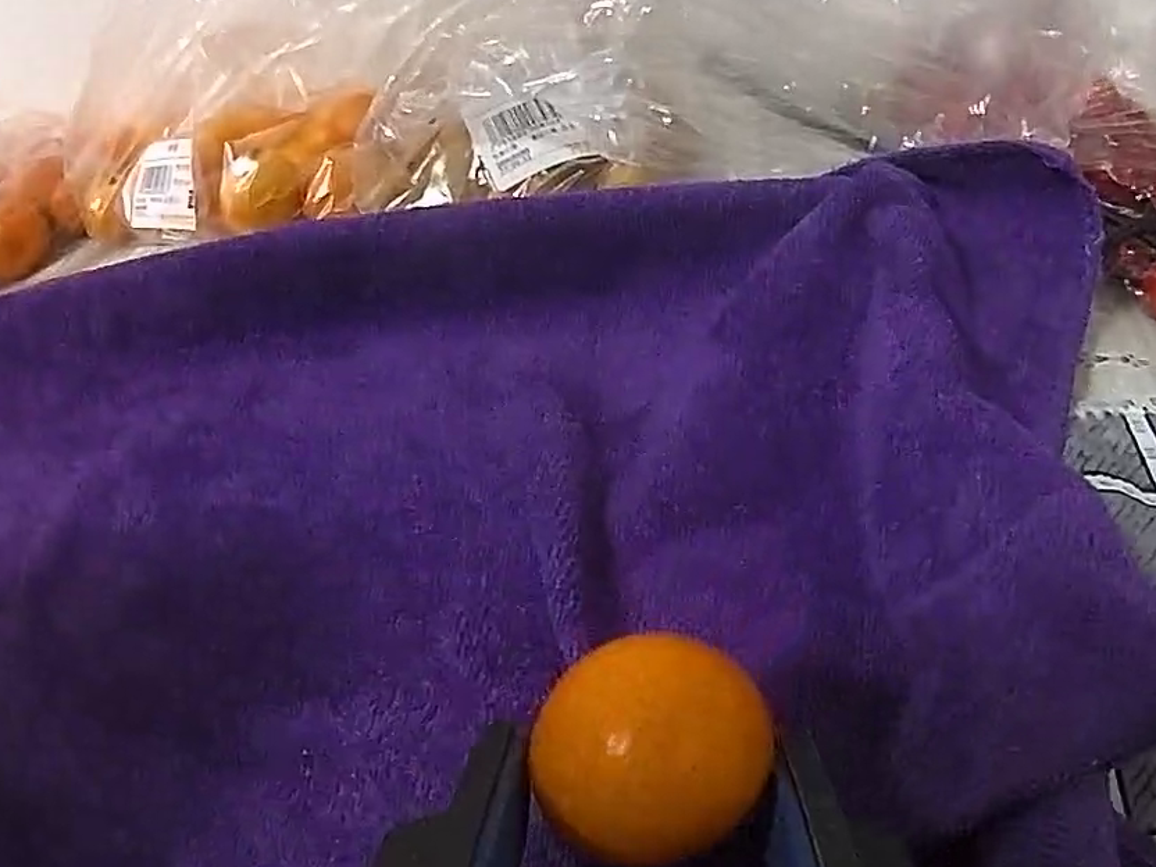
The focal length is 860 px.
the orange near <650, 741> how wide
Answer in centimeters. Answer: The orange near <650, 741>: about 3.2 cm.
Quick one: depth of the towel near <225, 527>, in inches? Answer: Somewhere near 7.2 in.
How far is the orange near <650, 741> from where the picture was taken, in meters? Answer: Approximately 0.103 m.
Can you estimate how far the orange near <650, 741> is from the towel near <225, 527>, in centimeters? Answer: approx 12.8 cm
